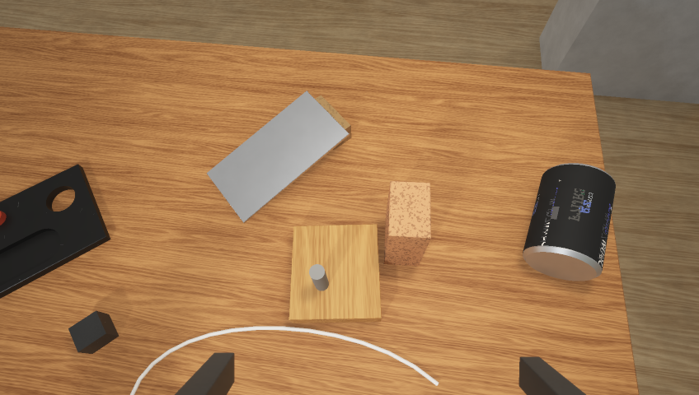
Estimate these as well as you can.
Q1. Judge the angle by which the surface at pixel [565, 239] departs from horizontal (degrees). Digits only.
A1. 19

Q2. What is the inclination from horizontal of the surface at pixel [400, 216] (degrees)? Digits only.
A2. 0

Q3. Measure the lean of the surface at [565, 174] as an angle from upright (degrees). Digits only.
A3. 51

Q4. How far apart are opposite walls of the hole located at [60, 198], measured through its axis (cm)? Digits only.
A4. 3.6

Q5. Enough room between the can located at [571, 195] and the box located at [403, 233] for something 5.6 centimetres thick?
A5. yes

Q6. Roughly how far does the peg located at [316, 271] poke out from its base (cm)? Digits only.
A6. 5.0

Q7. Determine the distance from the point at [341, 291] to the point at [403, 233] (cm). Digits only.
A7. 10.1

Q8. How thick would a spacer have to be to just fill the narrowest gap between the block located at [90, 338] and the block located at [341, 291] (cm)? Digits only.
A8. 19.0

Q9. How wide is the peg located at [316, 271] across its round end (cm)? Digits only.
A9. 1.5

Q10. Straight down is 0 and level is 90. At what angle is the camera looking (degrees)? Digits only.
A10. 25

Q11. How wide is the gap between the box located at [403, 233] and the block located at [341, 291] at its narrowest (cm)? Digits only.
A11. 0.7

